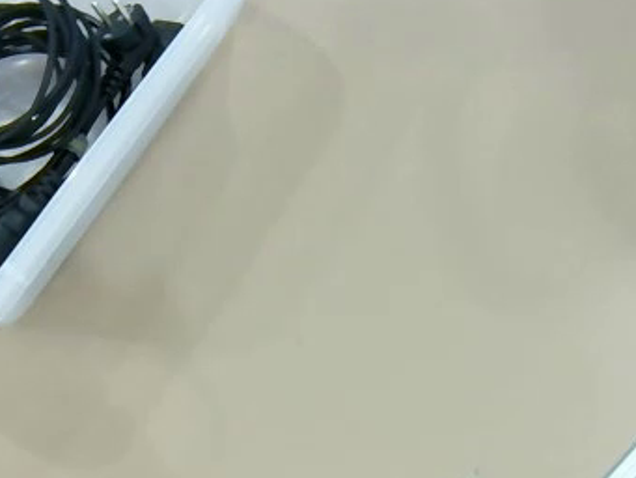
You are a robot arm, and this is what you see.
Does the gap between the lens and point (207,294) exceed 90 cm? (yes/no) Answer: No.
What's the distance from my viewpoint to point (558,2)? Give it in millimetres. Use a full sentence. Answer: The distance between the lens and point (558,2) is 545 mm.
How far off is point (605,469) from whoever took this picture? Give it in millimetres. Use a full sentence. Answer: The depth of point (605,469) is 446 mm.
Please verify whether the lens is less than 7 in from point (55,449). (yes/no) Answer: No.
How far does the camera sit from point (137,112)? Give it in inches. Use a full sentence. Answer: The camera sees point (137,112) at a depth of 13.5 in.
